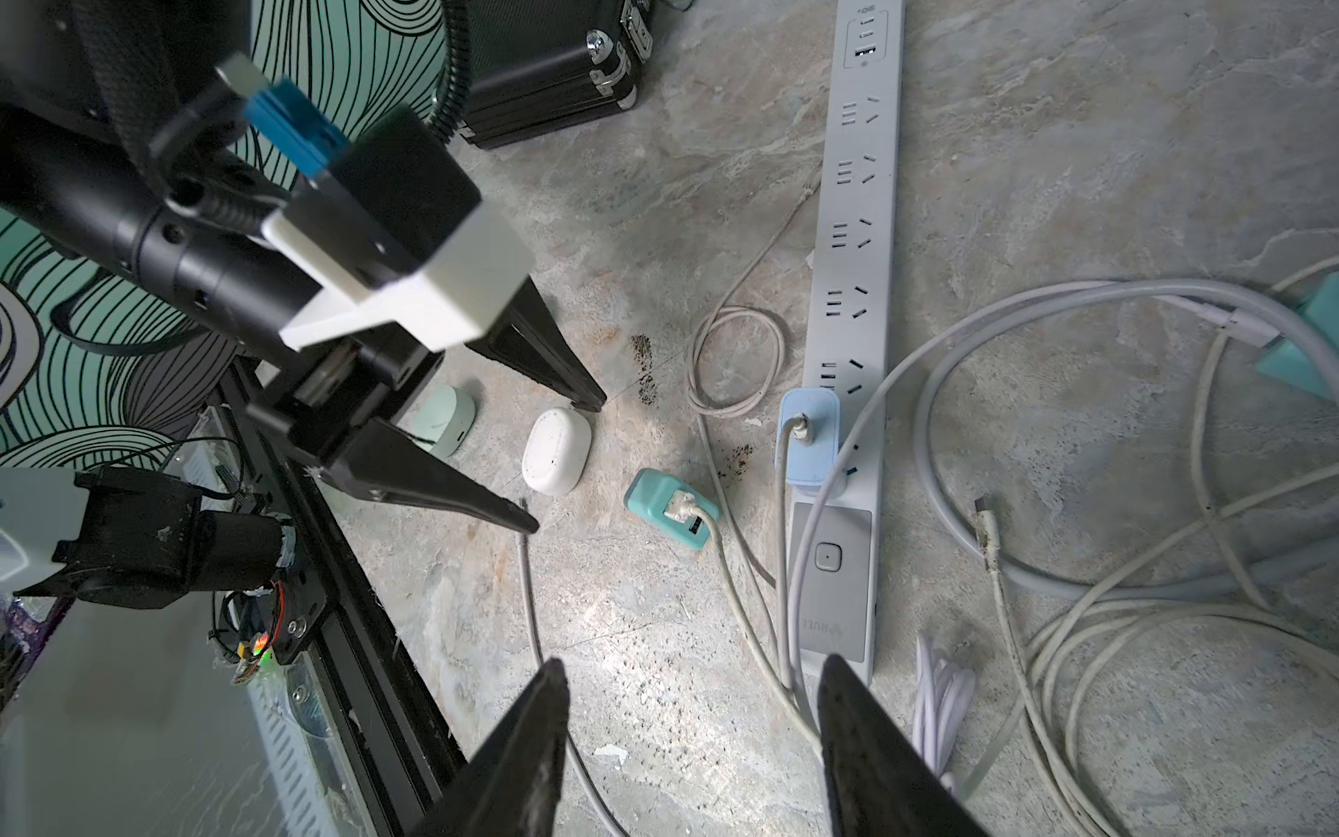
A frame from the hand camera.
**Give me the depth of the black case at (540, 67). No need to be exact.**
Somewhere near 17 inches.

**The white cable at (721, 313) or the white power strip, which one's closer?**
The white power strip is closer to the camera.

